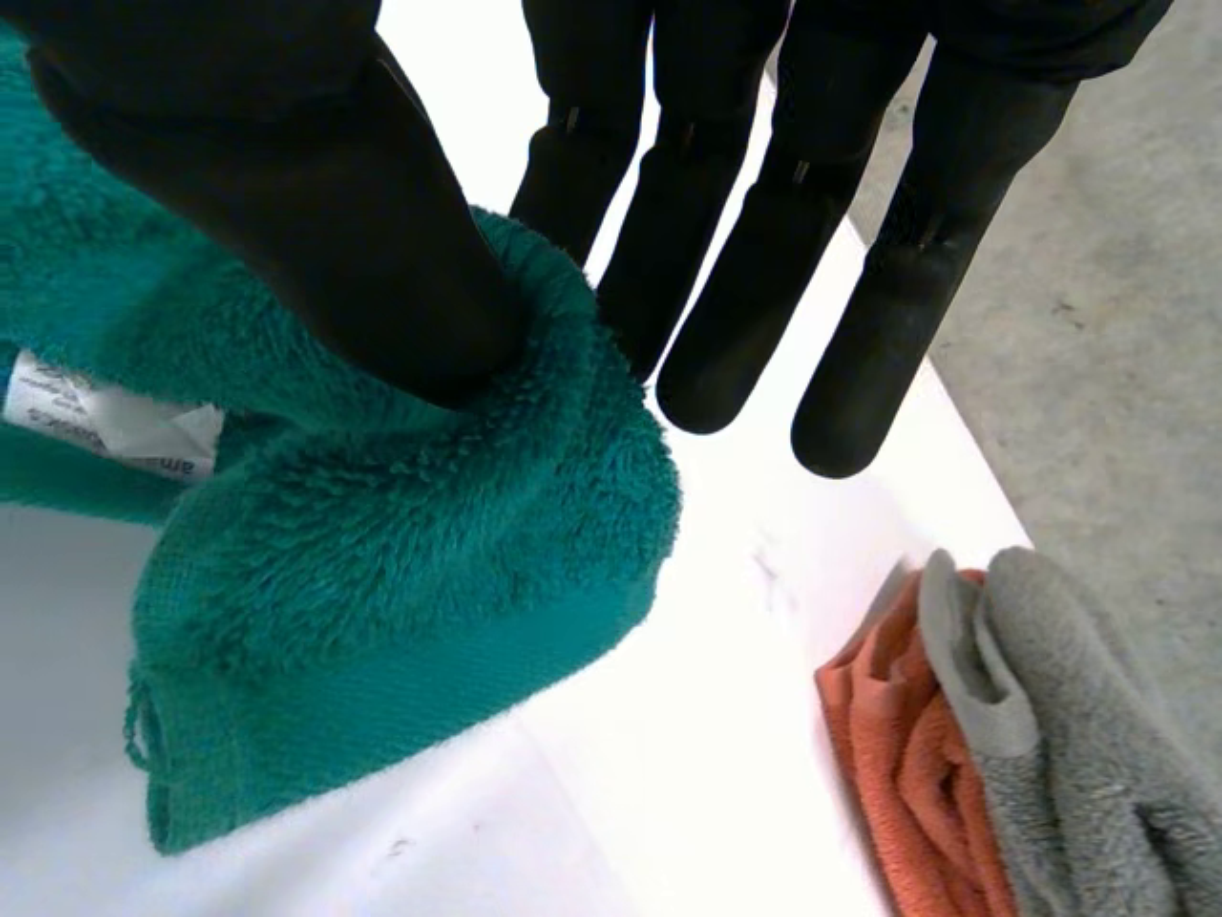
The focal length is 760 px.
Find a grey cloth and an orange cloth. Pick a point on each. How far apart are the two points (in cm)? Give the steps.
Grey cloth: at (1104, 807), depth ≈ 22.5 cm
Orange cloth: at (898, 736), depth ≈ 30.7 cm
Difference in the image plane ≈ 3.2 cm
Depth difference = 30.7 - 22.5 = 8.2 cm
Straight-line distance = sqrt(difference in the image plane^2 + depth difference^2) = sqrt(3.2^2 + 8.2^2) = 8.8 cm
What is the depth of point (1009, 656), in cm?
30.4
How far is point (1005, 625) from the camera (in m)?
0.322
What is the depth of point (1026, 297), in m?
0.597
